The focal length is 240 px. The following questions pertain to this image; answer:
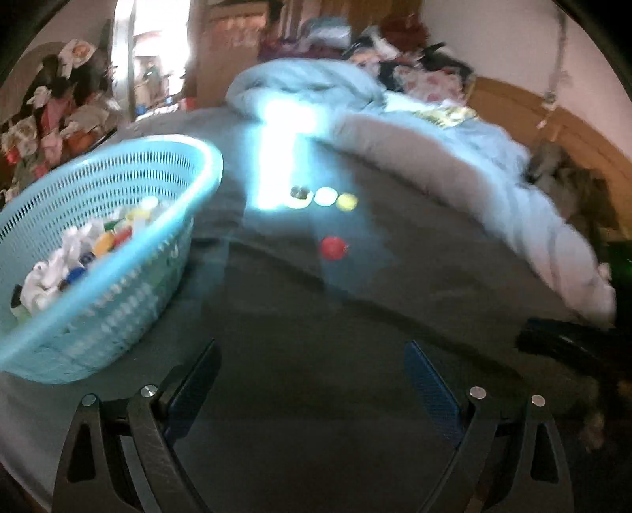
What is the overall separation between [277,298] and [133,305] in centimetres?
13.3

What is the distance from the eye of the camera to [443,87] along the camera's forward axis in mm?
985

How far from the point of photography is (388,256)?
0.31 m

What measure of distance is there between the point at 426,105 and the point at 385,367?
1.12 metres

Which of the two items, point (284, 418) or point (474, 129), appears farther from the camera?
point (474, 129)

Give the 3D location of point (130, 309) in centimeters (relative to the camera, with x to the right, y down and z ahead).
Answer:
(-11.3, 2.3, 12.0)

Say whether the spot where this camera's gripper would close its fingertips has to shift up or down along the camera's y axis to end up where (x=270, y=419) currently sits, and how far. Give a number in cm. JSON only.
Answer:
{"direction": "down", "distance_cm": 7.1}

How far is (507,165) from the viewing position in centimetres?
58.2

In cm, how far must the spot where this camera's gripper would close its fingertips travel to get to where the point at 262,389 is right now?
7.4

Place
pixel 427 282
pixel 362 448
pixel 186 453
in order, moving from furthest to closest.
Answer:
pixel 427 282 → pixel 362 448 → pixel 186 453

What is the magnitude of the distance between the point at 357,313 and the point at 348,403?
9.0 cm

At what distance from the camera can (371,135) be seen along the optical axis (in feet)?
1.70

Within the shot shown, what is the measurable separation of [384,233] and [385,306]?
136 millimetres

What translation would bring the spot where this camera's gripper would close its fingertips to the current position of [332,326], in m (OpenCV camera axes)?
(0.019, 0.015, 0.087)

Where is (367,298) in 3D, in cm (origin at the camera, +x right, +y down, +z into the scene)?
(5.9, 2.7, 24.9)

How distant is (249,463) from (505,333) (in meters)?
0.33

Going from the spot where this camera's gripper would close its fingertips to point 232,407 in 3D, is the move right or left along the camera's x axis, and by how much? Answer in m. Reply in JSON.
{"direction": "left", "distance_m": 0.057}

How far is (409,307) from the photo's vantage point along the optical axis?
24.9cm

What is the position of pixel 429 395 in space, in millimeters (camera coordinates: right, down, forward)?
(46, 48, 79)

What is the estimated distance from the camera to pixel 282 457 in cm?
13.1

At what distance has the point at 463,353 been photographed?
0.704 feet

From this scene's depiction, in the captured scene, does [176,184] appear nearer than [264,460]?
No

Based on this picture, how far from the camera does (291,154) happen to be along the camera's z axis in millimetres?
512

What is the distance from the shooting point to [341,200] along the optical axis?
37.1 cm

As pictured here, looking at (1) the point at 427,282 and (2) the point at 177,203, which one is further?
(1) the point at 427,282

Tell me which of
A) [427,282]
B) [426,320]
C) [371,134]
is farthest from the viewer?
[371,134]

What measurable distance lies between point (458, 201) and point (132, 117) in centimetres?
310.8
